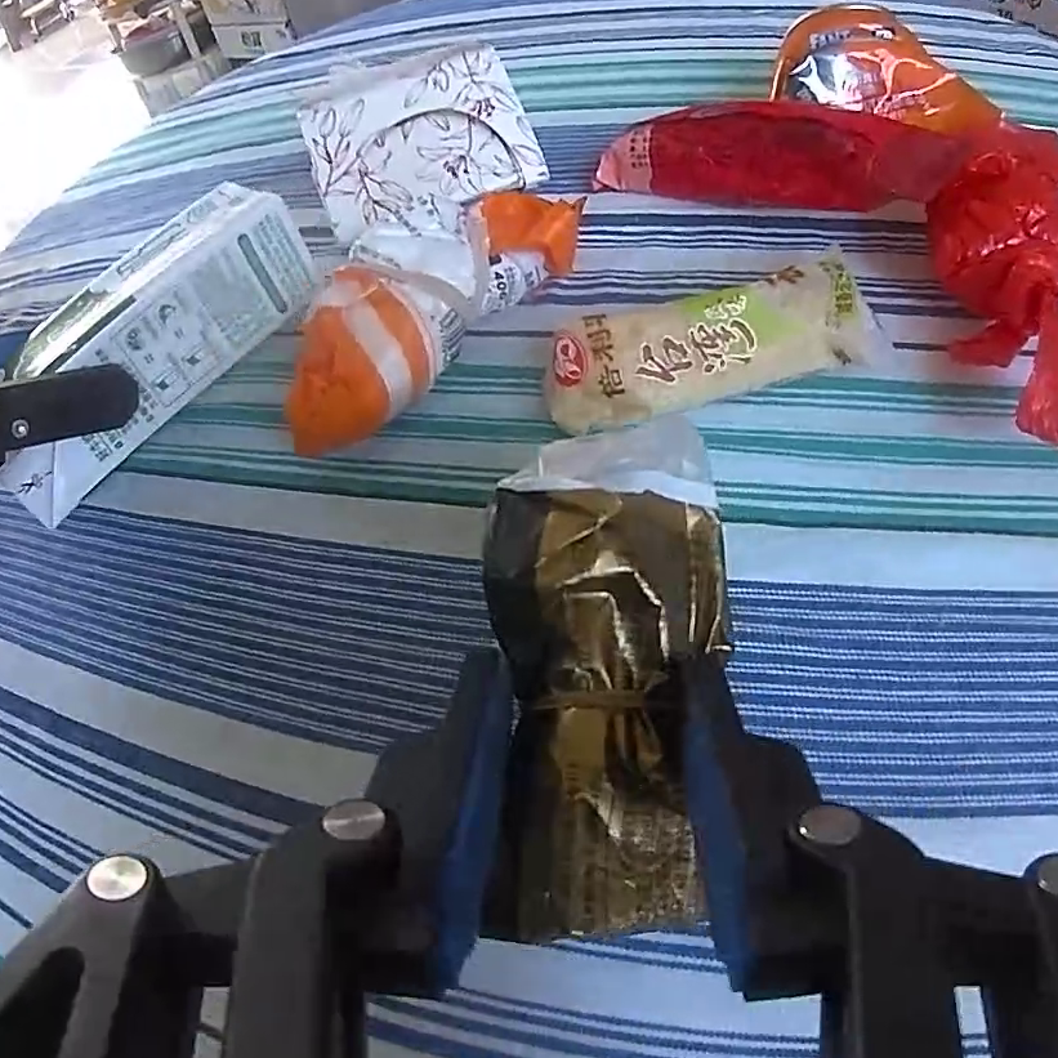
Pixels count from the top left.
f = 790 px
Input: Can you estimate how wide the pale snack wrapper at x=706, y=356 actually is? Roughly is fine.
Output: About 27 millimeters
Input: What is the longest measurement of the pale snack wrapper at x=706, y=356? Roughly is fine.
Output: About 89 millimeters
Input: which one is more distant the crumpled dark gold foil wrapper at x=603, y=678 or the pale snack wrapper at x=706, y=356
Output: The pale snack wrapper
